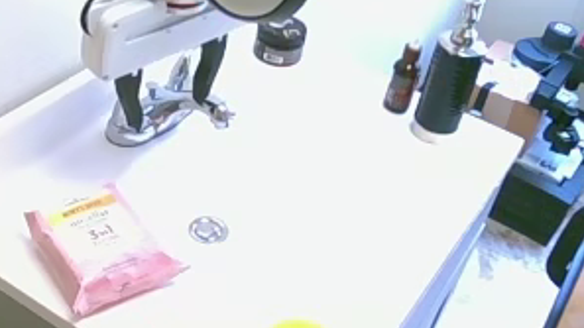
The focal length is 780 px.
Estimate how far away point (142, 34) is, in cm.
73.9
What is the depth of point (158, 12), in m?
0.733
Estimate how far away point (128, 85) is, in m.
0.789
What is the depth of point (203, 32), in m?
0.795
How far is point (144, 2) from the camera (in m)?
0.716
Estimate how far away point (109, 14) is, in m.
0.700
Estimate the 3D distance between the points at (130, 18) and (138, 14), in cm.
0.9
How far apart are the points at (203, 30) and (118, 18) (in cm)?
11.3
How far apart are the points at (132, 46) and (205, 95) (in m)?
0.158
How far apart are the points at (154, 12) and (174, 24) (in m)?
0.033
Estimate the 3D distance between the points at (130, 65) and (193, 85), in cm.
13.9
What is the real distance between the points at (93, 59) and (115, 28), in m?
0.042
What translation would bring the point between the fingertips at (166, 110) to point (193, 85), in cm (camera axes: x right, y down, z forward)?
3.0, -3.1, 1.1
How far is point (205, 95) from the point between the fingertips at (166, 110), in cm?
4.9
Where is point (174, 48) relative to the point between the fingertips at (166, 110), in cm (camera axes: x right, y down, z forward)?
1.9, -5.1, -9.4
